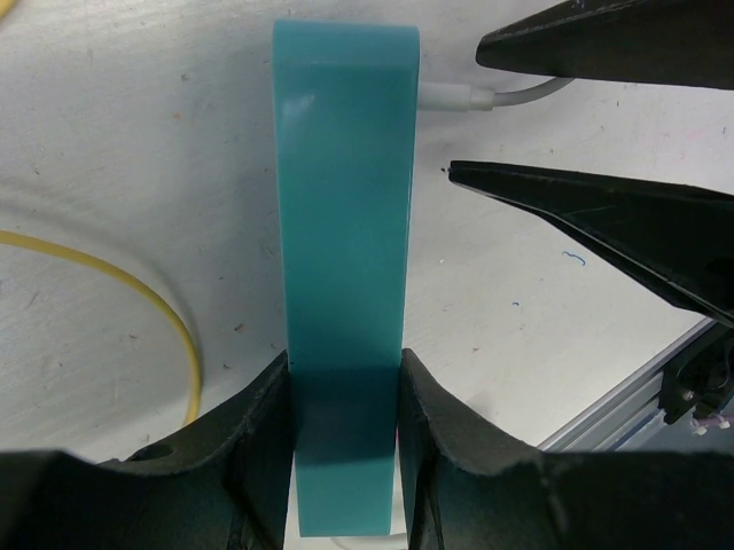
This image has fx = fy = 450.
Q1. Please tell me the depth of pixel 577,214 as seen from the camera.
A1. 98mm.

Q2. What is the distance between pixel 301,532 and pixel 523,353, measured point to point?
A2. 156mm.

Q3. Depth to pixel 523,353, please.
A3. 251mm.

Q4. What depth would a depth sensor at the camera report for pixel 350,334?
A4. 117mm.

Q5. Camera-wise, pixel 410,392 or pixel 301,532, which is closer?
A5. Pixel 410,392.

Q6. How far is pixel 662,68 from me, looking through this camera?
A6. 109mm.

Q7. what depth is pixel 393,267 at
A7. 111mm.

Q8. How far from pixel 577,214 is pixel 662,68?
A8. 47mm.

